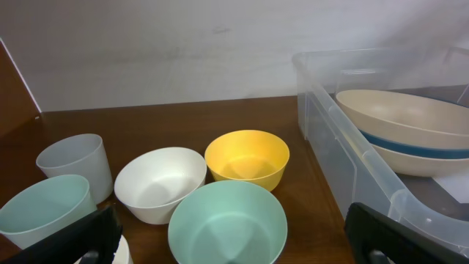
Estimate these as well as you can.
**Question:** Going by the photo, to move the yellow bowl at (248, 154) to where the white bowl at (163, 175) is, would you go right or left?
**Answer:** left

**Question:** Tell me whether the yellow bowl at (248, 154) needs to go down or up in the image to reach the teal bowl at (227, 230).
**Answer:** down

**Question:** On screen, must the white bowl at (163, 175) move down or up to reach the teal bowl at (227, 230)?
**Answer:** down

